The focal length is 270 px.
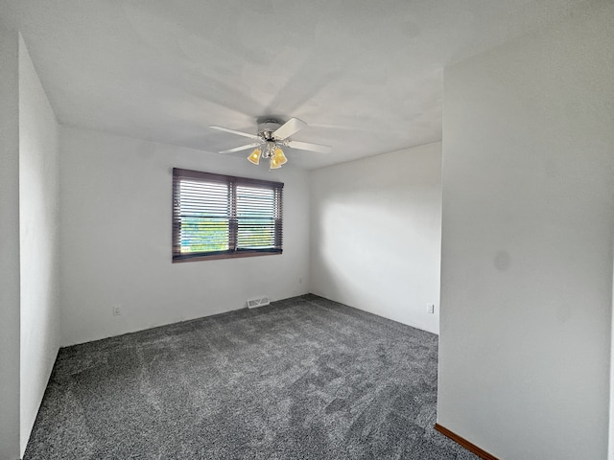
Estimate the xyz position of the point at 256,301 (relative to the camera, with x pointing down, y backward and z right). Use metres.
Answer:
(1.21, -4.48, -0.85)

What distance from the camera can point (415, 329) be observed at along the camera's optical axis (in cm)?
362

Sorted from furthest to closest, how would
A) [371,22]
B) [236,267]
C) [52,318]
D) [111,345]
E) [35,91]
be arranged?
1. [236,267]
2. [111,345]
3. [52,318]
4. [35,91]
5. [371,22]

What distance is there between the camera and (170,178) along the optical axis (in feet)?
12.0

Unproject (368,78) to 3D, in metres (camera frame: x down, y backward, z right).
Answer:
(-1.10, -1.92, 0.45)

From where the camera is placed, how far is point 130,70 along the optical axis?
6.05 feet

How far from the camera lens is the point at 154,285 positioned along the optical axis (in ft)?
11.7

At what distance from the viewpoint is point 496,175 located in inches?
62.1

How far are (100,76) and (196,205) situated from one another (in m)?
2.11

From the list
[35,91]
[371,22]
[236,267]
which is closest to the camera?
[371,22]

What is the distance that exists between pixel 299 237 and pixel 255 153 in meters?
2.63

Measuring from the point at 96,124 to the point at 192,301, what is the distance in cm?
249

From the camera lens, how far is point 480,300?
5.44 ft

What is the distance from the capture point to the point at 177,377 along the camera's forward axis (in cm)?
244

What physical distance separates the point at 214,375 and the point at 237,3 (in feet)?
9.13

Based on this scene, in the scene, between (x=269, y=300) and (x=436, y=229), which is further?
(x=269, y=300)

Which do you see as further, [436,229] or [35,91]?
[436,229]

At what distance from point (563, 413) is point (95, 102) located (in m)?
3.93

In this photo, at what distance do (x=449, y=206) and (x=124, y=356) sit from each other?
11.1 feet

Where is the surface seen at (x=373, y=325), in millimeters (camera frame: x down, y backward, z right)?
(1348, -3744, 942)

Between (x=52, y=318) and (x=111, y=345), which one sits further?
(x=111, y=345)

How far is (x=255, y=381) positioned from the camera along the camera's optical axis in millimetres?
2387

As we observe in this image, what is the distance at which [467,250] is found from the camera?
1.71 m
